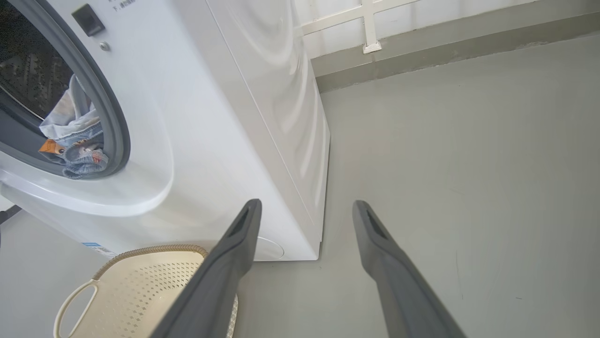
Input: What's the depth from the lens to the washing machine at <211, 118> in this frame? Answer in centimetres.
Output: Approx. 21.5 centimeters.
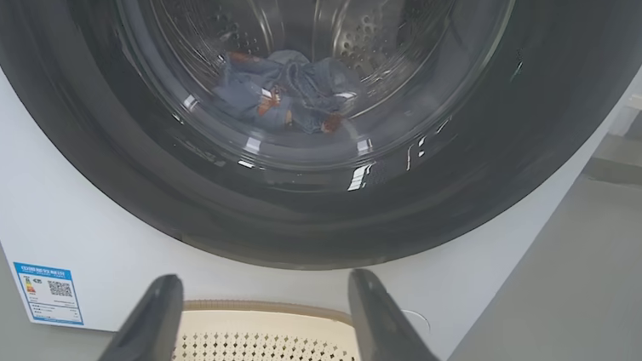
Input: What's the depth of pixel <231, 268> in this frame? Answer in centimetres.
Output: Approx. 43.2 centimeters.
